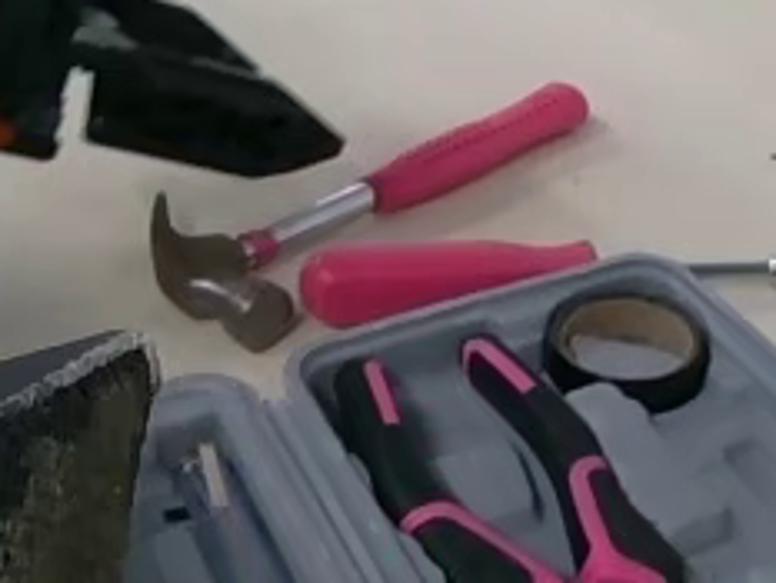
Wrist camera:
The pink tool handle at 361,284 is offset from the hammer at 204,268, in the camera's directions, by 0.048 meters to the right, 0.005 meters down and 0.019 meters back.
direction to move the pink tool handle to reach the black tape roll, left or right: right
